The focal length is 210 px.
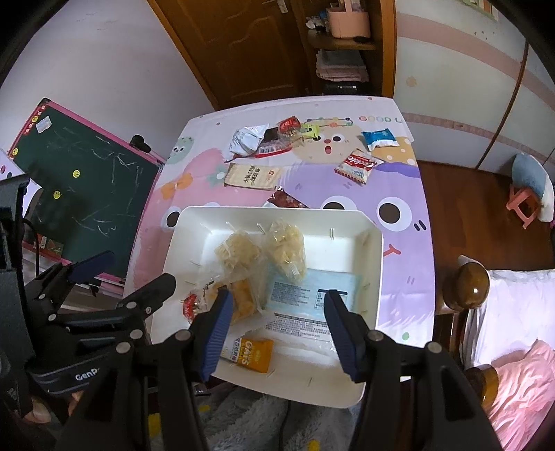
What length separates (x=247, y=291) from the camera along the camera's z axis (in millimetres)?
300

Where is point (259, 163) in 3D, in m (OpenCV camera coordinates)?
(-0.040, -0.165, 0.442)

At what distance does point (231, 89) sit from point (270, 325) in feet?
5.731

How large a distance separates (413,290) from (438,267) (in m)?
0.830

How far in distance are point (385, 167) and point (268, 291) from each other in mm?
319

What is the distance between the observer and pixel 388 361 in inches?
2.38

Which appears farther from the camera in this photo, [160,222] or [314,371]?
[160,222]

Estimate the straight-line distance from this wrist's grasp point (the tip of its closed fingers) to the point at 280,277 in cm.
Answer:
18.7

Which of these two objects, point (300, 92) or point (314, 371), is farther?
point (300, 92)

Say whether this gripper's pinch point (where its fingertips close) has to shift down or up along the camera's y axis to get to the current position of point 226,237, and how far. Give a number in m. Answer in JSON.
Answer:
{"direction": "up", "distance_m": 0.039}

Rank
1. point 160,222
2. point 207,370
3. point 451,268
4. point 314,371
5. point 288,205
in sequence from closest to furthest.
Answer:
point 207,370
point 314,371
point 288,205
point 160,222
point 451,268

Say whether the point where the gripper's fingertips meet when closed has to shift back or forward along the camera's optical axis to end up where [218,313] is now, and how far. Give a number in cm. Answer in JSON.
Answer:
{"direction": "back", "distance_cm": 3.3}

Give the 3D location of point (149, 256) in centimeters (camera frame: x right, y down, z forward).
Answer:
(-30.6, 4.2, 43.7)

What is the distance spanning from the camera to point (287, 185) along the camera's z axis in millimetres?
404

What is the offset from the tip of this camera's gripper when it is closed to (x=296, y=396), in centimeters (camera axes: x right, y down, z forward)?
(2.0, 14.8, 7.0)

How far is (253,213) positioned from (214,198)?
161 millimetres

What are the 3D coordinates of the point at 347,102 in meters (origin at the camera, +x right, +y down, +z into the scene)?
(0.184, -0.360, 0.456)

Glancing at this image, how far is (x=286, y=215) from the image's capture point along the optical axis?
30.6 cm

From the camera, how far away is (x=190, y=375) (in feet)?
0.207

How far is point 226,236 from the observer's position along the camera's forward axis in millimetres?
393

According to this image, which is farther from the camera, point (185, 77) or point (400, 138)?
point (185, 77)

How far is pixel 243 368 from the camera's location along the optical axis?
0.887ft

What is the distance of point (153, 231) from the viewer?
1.513ft

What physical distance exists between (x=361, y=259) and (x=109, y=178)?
2.719ft

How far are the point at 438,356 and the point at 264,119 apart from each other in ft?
1.919

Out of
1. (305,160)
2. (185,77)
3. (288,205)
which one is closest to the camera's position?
(288,205)

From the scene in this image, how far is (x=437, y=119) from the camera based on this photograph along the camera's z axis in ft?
2.356
